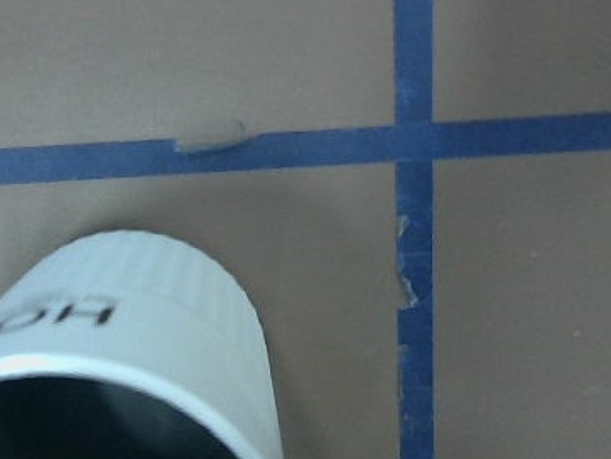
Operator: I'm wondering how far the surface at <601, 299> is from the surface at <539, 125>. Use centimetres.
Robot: 5.2 centimetres.
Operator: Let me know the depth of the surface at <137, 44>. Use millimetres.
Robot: 206 millimetres.
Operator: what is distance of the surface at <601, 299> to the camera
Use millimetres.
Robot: 224 millimetres.
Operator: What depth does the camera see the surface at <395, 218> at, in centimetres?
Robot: 21.8 centimetres.
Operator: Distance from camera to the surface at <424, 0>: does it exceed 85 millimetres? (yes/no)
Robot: Yes.
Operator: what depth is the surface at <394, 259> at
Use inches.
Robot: 8.7 inches.
